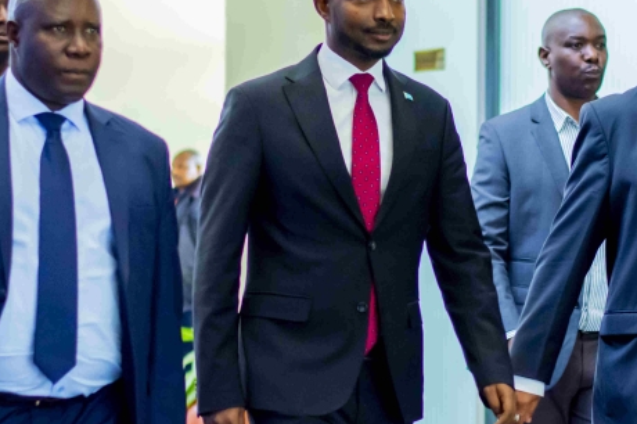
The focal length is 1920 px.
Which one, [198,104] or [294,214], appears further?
[198,104]

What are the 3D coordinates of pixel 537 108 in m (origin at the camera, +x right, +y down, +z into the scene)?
(0.73, -0.35, 6.43)

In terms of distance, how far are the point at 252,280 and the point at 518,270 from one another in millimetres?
1822

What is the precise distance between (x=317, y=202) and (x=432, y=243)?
0.41 m

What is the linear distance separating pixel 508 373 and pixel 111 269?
1.22 metres

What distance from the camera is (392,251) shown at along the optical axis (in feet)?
15.3

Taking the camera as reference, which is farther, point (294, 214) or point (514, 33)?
point (514, 33)

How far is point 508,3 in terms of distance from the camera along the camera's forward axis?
31.9ft

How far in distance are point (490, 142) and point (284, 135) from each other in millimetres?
1901

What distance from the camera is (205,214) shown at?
4.66 meters

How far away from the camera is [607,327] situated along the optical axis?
4.73 metres

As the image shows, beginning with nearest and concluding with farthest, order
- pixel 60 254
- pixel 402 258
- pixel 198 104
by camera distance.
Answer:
1. pixel 60 254
2. pixel 402 258
3. pixel 198 104

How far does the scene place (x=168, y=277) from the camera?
4150 millimetres

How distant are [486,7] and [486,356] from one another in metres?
5.24

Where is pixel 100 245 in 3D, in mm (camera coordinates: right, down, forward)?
(-455, 71, 4034)

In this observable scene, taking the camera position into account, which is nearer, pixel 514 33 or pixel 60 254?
pixel 60 254

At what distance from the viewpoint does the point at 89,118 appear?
4170 millimetres

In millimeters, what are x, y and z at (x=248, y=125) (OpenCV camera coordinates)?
(-168, -208, 4639)

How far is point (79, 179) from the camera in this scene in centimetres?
406

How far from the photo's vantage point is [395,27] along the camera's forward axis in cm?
467

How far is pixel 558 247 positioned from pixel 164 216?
1.17 meters

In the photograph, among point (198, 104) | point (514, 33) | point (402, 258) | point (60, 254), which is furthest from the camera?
point (198, 104)

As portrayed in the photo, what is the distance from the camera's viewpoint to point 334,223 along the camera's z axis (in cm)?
461
